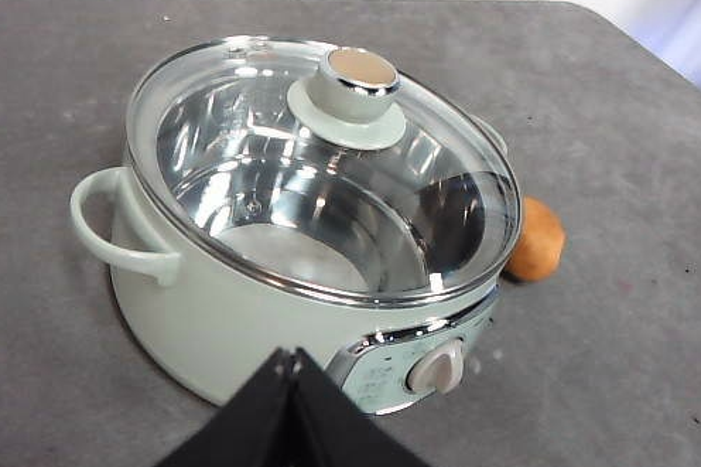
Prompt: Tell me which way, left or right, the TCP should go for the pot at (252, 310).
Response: I'm going with left.

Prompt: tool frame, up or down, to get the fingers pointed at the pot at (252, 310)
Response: Go down.

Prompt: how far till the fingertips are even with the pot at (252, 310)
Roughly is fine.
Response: Still 17 centimetres.

